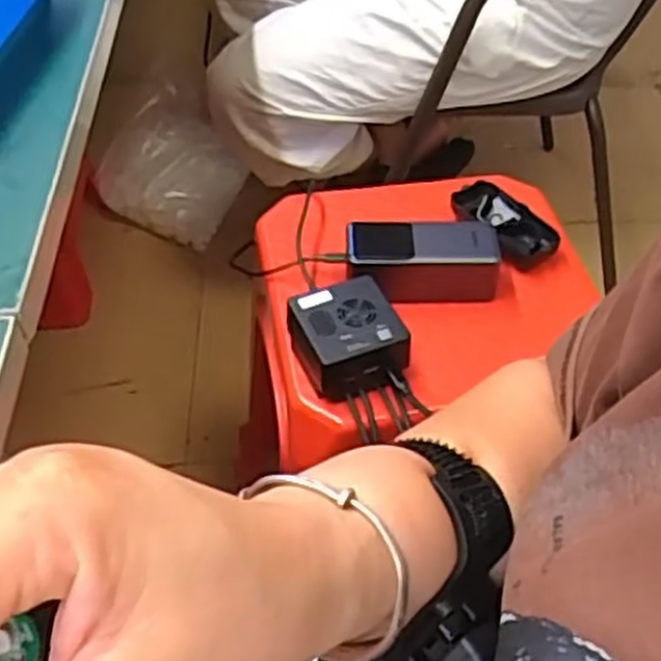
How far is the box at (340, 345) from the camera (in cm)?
65.0
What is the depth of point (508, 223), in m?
0.77
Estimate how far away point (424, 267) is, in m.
0.69
